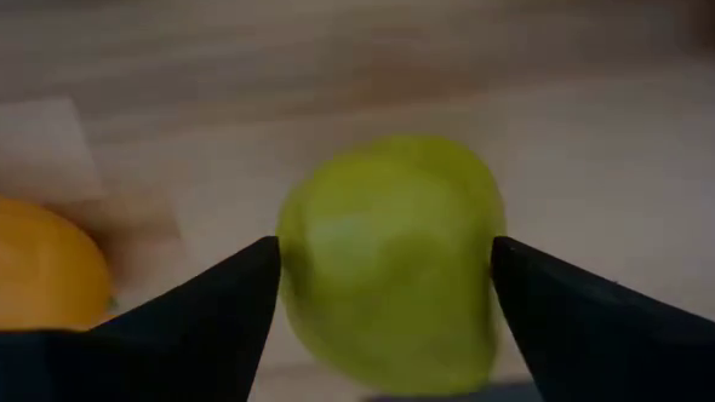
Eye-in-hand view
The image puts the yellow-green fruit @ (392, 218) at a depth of 10 centimetres.
